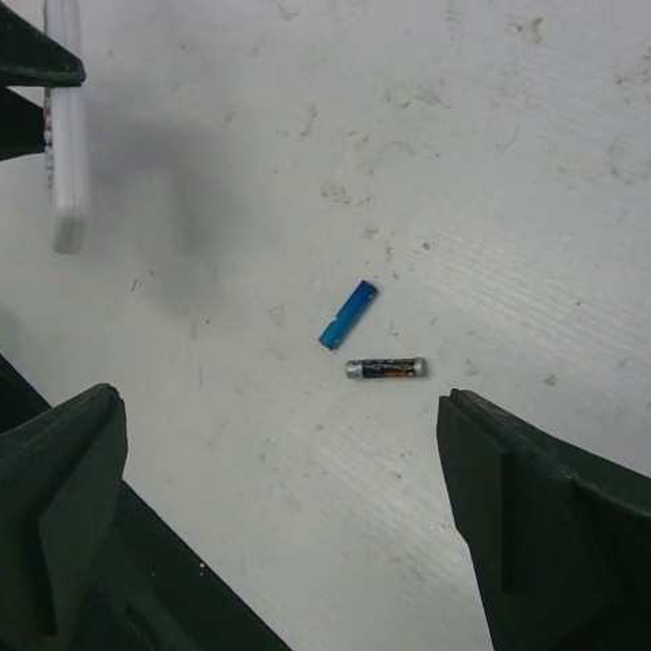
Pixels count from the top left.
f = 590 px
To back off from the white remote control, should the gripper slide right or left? right
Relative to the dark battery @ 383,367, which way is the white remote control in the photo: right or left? left
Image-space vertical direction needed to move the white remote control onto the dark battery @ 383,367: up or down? down
